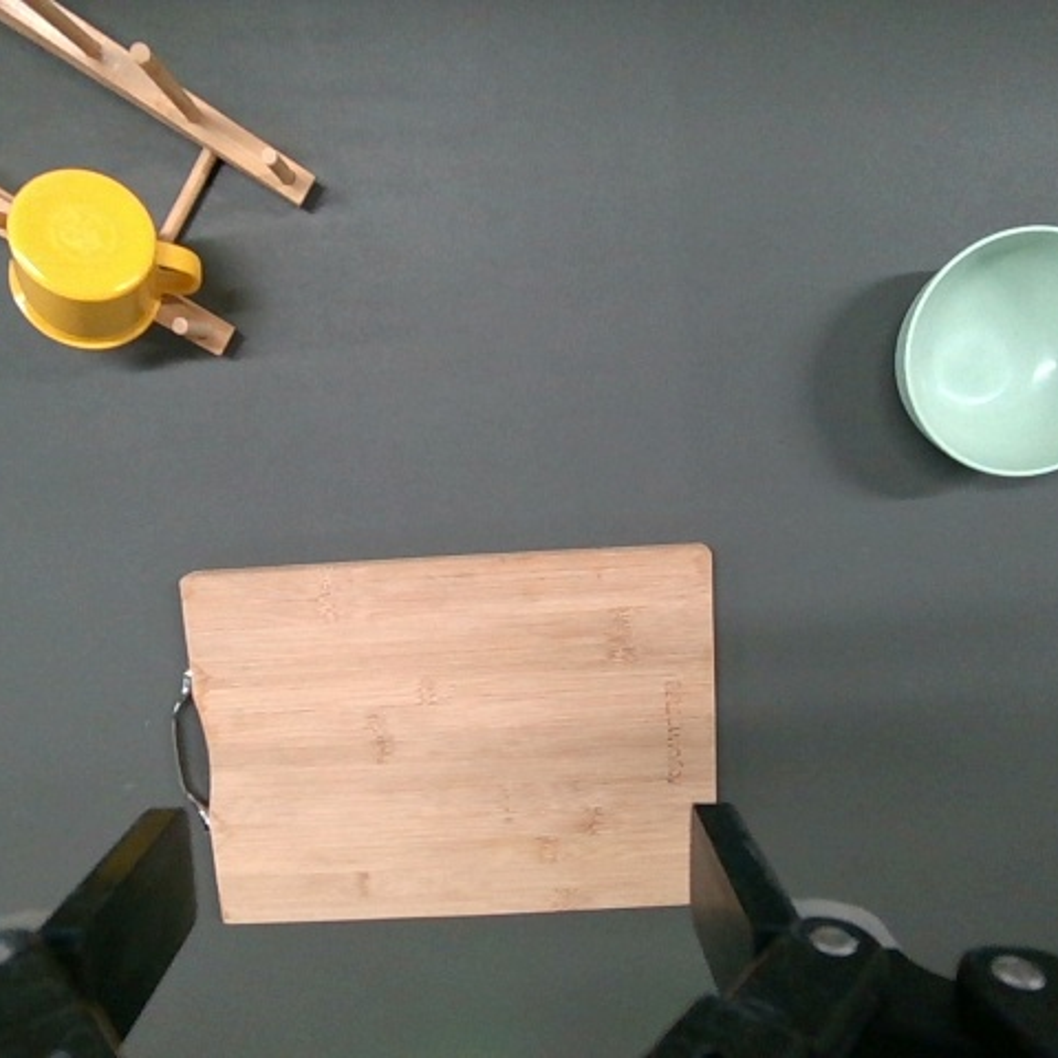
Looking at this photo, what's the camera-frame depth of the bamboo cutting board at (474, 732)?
Roughly 54.6 centimetres.
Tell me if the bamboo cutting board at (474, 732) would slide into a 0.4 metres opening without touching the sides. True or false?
true
